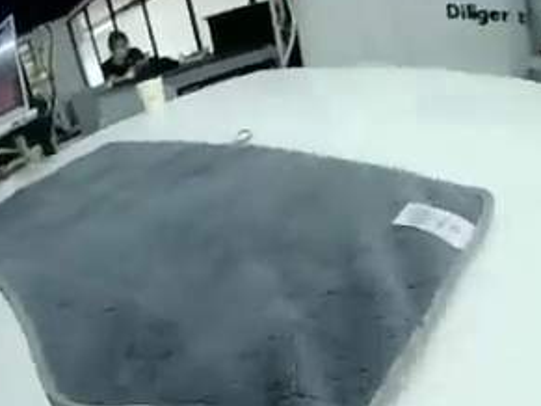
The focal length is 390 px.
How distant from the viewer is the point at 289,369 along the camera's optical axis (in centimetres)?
16.7

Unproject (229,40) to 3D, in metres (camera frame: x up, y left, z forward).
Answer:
(1.808, 0.423, 4.049)

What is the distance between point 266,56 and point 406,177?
2.895 meters

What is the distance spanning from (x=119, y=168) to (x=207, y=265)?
355mm

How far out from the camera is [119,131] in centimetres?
90.5

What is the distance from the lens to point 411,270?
0.706 ft

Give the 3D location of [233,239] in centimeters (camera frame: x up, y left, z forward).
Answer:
(-2.6, 2.7, 28.6)

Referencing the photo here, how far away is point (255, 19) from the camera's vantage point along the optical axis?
12.244ft

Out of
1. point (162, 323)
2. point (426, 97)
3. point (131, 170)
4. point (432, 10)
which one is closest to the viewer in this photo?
point (162, 323)

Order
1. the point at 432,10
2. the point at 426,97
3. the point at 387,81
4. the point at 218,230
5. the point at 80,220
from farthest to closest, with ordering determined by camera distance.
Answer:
the point at 432,10 > the point at 387,81 > the point at 426,97 > the point at 80,220 > the point at 218,230

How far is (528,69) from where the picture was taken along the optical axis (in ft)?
6.391

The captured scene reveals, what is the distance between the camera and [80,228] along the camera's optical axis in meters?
0.386

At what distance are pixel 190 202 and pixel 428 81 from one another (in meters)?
0.650

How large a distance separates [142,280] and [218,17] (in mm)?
4354

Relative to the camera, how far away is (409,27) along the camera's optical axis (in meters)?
2.437

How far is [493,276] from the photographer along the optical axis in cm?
20.9

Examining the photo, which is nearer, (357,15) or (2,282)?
(2,282)

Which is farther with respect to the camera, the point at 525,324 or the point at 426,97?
the point at 426,97

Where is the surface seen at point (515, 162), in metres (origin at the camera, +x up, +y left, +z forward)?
(0.054, -0.250, 0.350)

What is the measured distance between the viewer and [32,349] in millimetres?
222

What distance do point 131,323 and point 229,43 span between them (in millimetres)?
4284

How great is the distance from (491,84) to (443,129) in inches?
15.07

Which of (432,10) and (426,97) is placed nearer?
(426,97)
